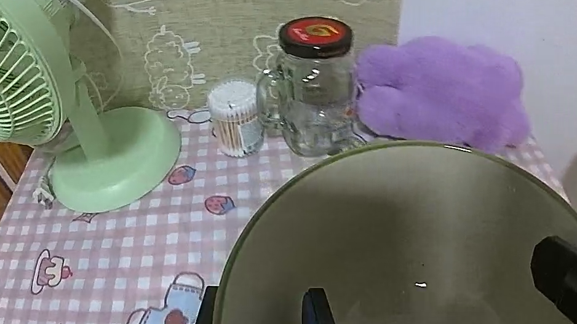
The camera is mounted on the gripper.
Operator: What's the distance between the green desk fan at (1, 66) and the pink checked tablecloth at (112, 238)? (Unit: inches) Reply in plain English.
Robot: The segment joining the green desk fan at (1, 66) and the pink checked tablecloth at (112, 238) has a length of 8.6 inches.
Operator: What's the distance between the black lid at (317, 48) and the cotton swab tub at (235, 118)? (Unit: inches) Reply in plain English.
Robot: The segment joining the black lid at (317, 48) and the cotton swab tub at (235, 118) has a length of 4.6 inches.
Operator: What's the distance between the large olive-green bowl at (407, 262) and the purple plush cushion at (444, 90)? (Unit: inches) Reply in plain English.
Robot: The segment joining the large olive-green bowl at (407, 262) and the purple plush cushion at (444, 90) has a length of 12.4 inches.
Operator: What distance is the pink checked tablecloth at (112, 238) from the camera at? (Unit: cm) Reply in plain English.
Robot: The range from the camera to the pink checked tablecloth at (112, 238) is 37.4 centimeters.
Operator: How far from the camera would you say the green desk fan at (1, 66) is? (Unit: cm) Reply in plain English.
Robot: The green desk fan at (1, 66) sits 20.3 centimeters from the camera.
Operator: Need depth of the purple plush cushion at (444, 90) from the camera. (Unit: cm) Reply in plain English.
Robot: Measured from the camera, the purple plush cushion at (444, 90) is 37.1 centimeters away.
